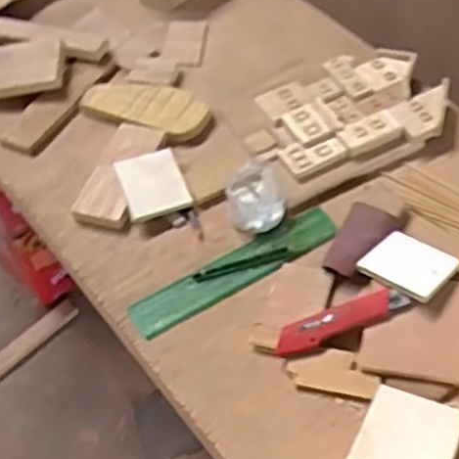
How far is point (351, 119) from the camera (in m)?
0.945
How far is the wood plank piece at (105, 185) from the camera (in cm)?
89.6
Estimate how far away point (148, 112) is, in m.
0.967
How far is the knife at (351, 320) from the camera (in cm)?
77.1
